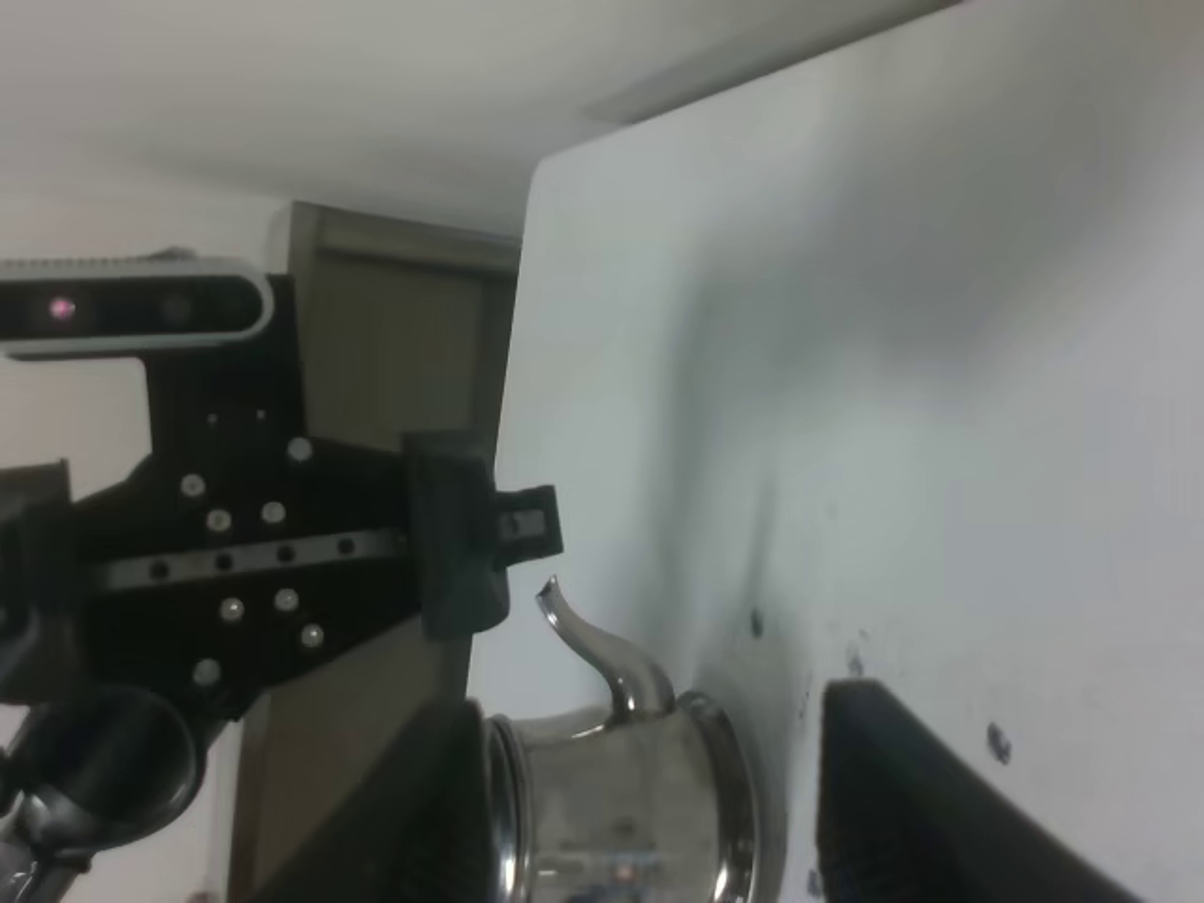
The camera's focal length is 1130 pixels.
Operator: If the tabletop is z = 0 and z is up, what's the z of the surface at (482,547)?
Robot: approx. 5.6 inches
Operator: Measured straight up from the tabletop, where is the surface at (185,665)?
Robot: approx. 8.1 inches
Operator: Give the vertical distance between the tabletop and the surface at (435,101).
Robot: approx. 3.9 inches
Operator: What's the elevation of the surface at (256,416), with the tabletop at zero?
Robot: approx. 7.7 inches
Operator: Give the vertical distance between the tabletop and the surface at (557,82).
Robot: approx. 2.1 inches
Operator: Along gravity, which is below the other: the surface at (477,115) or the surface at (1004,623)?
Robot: the surface at (1004,623)
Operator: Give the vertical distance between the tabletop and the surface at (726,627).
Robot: approx. 0.0 inches
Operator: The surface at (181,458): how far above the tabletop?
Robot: approx. 8.4 inches
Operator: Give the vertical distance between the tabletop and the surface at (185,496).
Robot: approx. 8.3 inches
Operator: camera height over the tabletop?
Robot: approx. 8.5 inches
